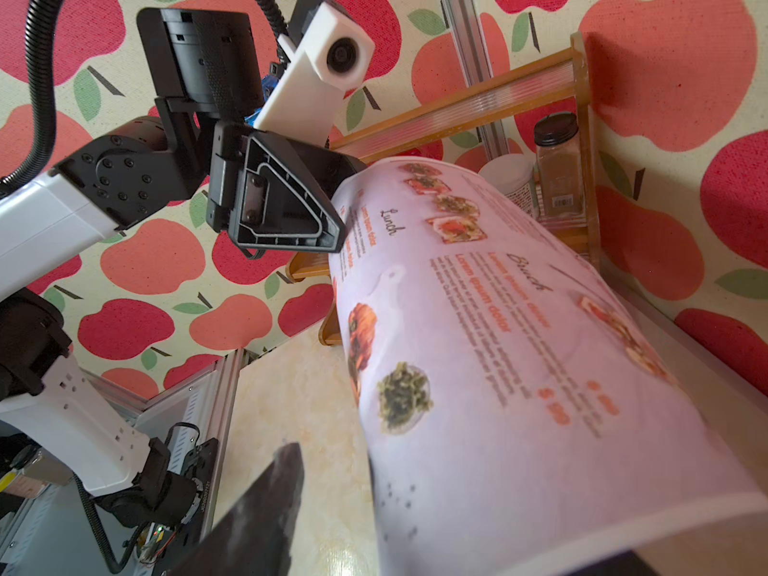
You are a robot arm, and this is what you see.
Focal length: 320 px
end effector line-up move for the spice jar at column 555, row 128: 156 millimeters to the right and 67 millimeters up
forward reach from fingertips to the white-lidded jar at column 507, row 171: 338 millimeters
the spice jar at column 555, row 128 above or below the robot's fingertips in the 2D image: above
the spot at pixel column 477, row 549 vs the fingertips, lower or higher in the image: lower
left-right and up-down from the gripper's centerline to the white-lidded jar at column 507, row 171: 118 millimeters to the right and 23 millimeters up
